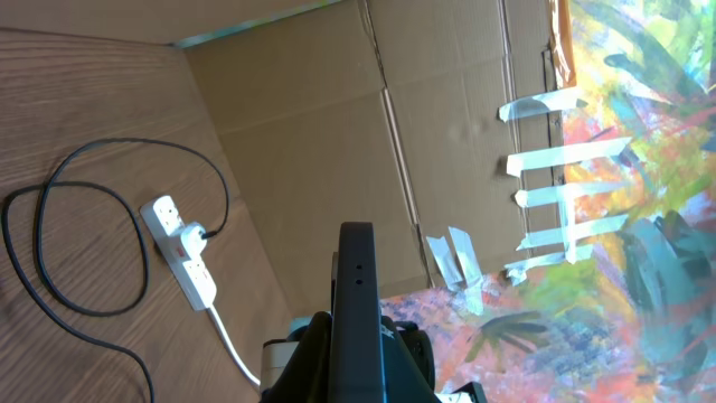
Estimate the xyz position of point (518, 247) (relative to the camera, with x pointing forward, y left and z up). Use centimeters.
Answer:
(105.1, -46.2, -13.3)

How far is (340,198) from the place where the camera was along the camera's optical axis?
99.2 cm

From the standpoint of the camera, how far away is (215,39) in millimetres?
847

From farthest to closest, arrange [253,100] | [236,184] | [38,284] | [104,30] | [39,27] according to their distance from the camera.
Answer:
[236,184] > [253,100] > [104,30] > [39,27] > [38,284]

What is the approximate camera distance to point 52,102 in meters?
0.451

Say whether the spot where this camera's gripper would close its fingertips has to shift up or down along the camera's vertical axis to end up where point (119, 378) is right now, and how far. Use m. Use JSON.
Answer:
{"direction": "down", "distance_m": 0.185}

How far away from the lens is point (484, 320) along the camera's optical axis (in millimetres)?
1148

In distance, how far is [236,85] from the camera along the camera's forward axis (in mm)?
885

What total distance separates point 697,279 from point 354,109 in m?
1.151

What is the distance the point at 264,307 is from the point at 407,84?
2.189 feet

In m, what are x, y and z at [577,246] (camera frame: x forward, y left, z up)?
(1.052, -0.637, -0.130)

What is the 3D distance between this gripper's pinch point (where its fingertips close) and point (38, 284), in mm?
440

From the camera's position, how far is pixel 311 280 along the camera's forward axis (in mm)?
1090

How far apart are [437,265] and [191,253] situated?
70.7cm

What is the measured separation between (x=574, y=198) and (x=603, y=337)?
527mm

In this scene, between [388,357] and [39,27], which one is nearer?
[388,357]

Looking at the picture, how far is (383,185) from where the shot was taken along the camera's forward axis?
3.204ft

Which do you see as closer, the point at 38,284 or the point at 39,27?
the point at 38,284

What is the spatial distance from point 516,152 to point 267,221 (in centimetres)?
69.3

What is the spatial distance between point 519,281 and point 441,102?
0.595 m

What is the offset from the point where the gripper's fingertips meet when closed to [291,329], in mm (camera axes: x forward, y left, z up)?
(991, 202, -347)

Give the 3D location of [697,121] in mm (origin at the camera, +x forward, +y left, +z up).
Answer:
(923, -867, 207)

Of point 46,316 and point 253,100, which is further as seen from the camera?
point 253,100

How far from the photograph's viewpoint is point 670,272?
108.3 cm

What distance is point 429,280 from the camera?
1.089m

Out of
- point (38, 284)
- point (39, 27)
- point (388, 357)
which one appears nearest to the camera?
point (388, 357)

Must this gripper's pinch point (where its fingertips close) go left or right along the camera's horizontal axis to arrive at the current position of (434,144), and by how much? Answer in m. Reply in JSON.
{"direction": "right", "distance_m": 0.195}
